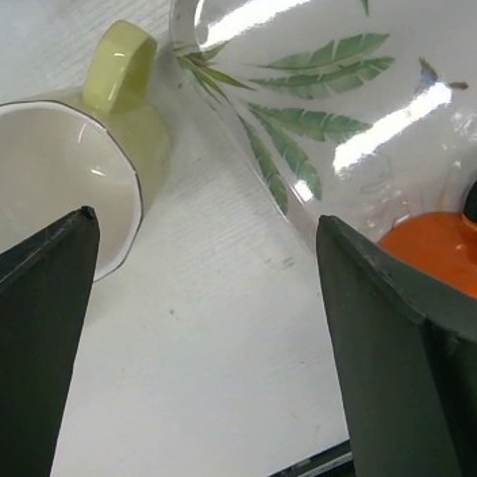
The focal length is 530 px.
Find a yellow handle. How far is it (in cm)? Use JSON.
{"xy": [120, 70], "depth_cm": 21.8}
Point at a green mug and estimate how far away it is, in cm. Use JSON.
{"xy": [42, 157], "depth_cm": 24.1}
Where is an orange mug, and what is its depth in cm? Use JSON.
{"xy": [454, 246], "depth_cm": 28.0}
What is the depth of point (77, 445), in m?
0.398
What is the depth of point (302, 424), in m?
0.371
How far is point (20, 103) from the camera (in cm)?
21.6
